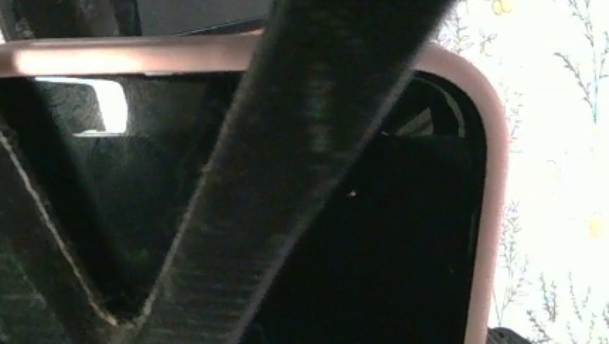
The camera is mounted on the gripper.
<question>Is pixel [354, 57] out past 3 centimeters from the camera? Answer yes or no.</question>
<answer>yes</answer>
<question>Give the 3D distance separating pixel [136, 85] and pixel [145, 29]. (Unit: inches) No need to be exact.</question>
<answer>5 inches</answer>
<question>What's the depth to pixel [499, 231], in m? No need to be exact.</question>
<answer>0.08 meters</answer>
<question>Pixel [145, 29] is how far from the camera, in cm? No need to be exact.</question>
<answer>18 centimeters</answer>
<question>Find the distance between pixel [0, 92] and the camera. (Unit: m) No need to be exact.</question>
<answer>0.07 meters</answer>
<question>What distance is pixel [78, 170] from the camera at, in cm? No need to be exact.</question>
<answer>7 centimeters</answer>
